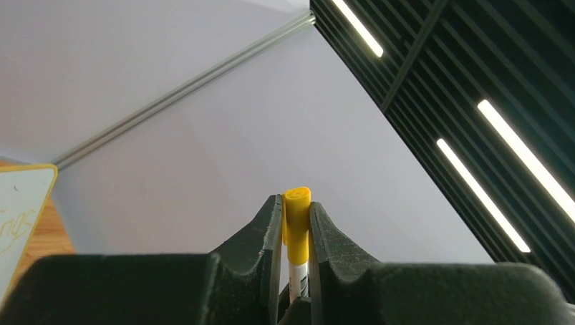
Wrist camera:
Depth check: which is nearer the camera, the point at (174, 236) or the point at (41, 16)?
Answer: the point at (41, 16)
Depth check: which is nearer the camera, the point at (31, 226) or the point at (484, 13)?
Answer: the point at (31, 226)
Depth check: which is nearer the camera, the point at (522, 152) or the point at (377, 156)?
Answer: the point at (377, 156)
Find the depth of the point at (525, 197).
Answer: 205.7cm
